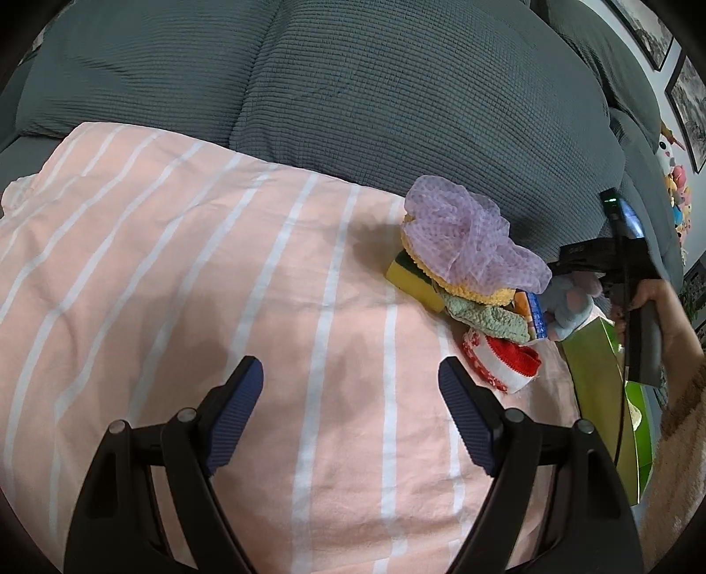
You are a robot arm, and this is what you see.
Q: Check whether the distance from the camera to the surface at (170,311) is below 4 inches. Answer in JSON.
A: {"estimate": false}
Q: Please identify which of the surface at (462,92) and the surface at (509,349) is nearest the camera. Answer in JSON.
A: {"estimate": "surface at (509,349)"}
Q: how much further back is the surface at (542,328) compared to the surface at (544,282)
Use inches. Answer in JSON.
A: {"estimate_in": 2.3}
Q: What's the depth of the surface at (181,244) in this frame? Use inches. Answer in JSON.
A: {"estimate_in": 7.9}
